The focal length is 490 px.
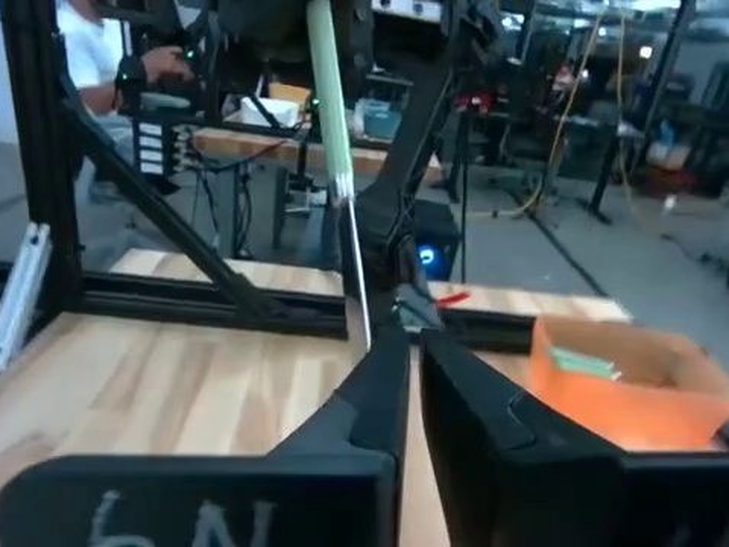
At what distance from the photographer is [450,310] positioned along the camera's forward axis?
0.65 metres

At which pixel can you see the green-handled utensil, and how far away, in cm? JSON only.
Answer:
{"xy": [325, 69], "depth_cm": 23.6}

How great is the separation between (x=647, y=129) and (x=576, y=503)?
212.67 inches

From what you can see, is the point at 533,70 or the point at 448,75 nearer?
the point at 448,75

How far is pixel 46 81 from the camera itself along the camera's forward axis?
0.48 metres

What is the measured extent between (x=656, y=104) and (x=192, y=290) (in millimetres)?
5052

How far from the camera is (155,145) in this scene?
69.58 inches

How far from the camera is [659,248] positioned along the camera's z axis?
3.69m

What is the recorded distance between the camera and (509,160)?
4.28m

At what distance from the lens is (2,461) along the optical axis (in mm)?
385

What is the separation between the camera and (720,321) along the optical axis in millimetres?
2675

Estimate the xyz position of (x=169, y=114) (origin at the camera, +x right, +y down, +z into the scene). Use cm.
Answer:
(-69.1, -56.2, 175.4)

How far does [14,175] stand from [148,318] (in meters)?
3.98

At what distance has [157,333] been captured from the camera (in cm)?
56.3

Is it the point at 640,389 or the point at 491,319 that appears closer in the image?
the point at 640,389

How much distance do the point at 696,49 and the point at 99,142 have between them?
533.0 cm

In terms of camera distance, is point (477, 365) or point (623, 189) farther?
point (623, 189)

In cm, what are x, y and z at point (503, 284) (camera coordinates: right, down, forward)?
(78.6, 6.4, 278.7)
